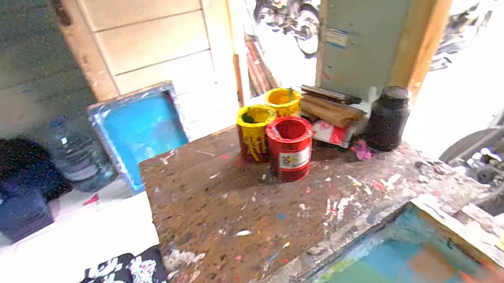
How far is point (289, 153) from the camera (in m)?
0.609
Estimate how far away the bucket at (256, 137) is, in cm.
72.9
